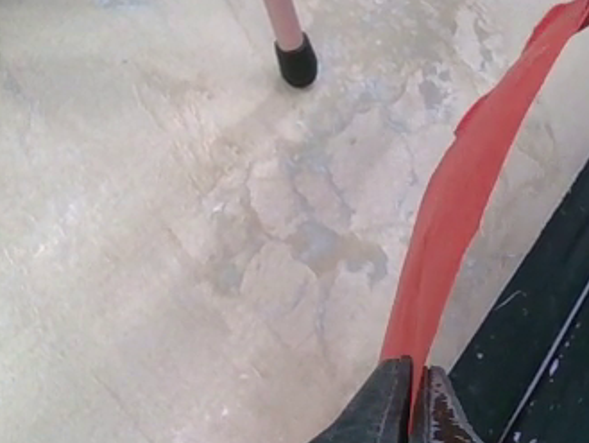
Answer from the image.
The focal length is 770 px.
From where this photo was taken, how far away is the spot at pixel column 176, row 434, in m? That's 0.310m.
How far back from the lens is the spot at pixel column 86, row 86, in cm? The spot at pixel column 86, row 86 sits about 38.8cm away.
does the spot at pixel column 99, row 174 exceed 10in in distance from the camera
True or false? true
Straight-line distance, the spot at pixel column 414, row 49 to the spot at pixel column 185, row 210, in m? The distance is about 0.176m.
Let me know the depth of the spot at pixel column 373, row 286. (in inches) 14.3in or so.
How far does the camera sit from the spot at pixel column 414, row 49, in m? Somewhere near 0.453m.
